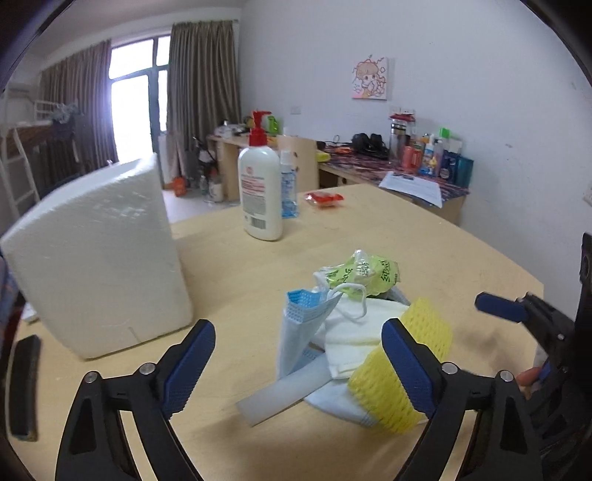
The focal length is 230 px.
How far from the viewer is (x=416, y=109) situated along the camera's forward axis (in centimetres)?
90.9

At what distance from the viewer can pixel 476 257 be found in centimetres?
33.9

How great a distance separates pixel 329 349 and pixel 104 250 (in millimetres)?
191

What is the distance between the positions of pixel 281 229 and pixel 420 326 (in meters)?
0.26

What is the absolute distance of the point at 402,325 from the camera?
0.10 meters

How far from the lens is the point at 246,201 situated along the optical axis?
0.34 m

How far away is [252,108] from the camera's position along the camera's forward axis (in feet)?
8.38

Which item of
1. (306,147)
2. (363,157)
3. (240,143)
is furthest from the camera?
(240,143)

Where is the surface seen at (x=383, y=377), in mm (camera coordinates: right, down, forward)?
(57, 80, 130)

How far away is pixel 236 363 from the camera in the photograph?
0.19 metres

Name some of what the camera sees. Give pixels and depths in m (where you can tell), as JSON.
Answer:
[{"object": "yellow foam net", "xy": [392, 374]}, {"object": "black phone", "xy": [25, 385]}, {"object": "white foam tube", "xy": [285, 394], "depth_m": 0.153}, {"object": "blue face mask", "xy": [299, 333], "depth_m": 0.144}, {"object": "green plastic bag", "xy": [365, 273], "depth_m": 0.182}, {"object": "lotion pump bottle", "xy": [261, 192], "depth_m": 0.311}]

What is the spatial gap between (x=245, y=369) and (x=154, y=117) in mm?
3762

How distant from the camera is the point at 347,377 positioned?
155mm

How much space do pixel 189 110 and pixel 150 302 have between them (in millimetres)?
3471

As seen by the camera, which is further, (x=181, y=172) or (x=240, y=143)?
(x=181, y=172)

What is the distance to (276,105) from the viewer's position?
2039mm

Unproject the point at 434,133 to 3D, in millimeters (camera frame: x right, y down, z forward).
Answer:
(704, -639, 886)

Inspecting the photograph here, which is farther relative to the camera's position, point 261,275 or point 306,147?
point 306,147
